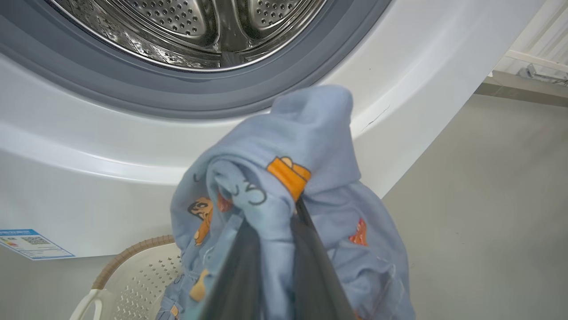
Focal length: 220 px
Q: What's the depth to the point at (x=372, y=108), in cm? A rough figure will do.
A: 22 centimetres
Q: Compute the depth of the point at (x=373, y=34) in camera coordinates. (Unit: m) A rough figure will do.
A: 0.17 metres
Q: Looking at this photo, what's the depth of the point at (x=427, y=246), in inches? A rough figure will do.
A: 19 inches
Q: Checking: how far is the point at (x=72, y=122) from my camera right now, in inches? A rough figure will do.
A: 7 inches
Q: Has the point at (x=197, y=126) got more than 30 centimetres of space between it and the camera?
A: nope
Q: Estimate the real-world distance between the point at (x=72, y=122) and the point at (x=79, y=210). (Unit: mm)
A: 125 millimetres
